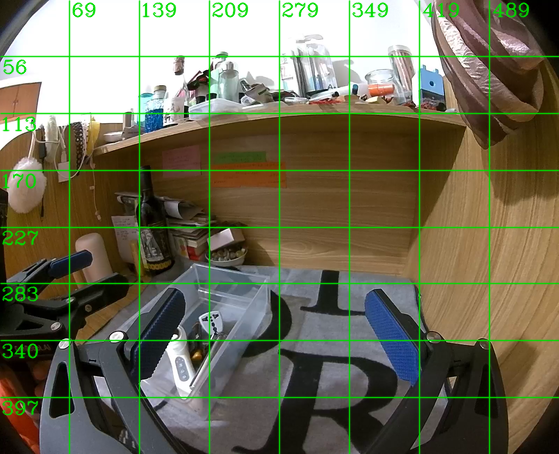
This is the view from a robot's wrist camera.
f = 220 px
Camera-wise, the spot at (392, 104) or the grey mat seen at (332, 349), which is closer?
the spot at (392, 104)

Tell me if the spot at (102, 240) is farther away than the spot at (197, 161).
no

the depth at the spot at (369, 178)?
44.9 cm

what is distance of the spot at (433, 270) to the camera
31.2 cm

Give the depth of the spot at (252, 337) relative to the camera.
32.8 cm

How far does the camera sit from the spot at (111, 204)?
48.3 cm

